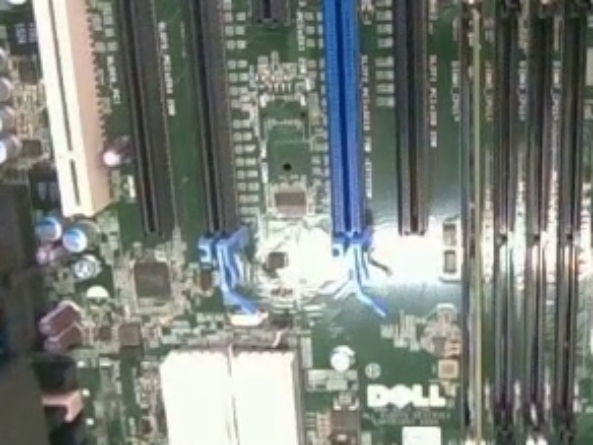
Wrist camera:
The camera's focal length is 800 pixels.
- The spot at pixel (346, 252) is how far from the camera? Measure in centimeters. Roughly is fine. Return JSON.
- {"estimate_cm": 26}
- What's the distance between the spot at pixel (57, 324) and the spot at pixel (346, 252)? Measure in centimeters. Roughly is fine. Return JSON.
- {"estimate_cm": 10}
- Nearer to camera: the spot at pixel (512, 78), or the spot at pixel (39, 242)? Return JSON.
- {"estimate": "spot at pixel (512, 78)"}
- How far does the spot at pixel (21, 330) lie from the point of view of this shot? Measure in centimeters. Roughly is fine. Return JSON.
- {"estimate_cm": 27}
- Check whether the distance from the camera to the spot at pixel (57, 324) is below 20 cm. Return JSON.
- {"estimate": false}
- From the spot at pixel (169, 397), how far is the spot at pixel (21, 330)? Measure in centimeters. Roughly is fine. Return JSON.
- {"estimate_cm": 5}
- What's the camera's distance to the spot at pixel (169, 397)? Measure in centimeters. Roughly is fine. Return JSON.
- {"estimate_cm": 28}
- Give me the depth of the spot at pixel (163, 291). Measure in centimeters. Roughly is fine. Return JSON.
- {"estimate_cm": 28}
